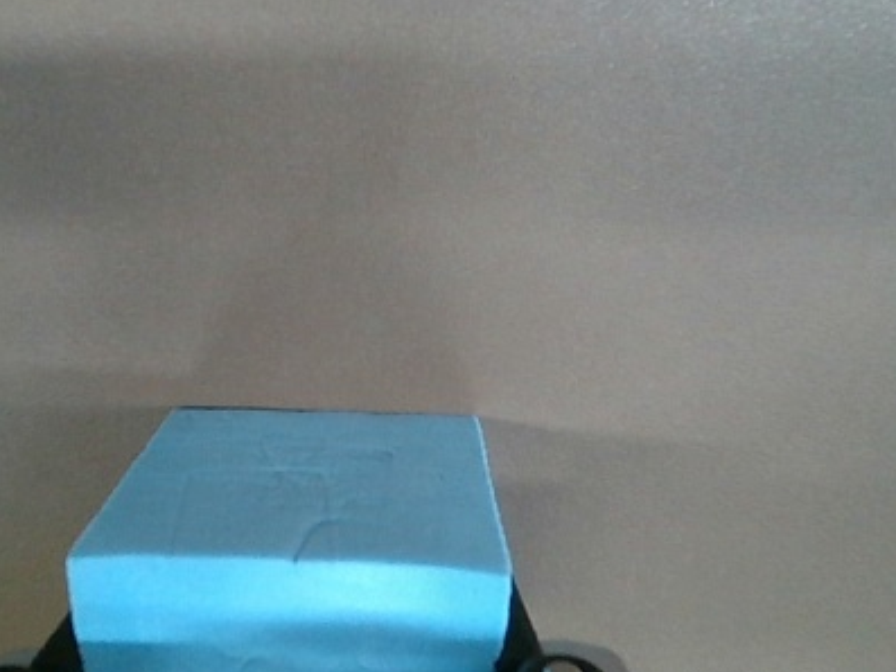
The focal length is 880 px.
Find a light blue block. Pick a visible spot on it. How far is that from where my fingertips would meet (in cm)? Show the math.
Where the fingertips would meet: pixel (304, 592), depth ≈ 16.4 cm
Light blue block: pixel (294, 576), depth ≈ 11.3 cm
Ahead = object depth - fingertip depth = 11.3 - 16.4 = -5.1 cm
Right of the fingertips ≈ 0.2 cm
Down from the fingertips ≈ -2.0 cm
Straight-line distance = sqrt(ahead^2 + right^2 + down^2) = sqrt((-5.1)^2 + 0.2^2 + (-2.0)^2) = 5.5 cm
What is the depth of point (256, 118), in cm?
15.7
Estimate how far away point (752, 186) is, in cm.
15.5
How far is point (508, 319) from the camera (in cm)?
16.5
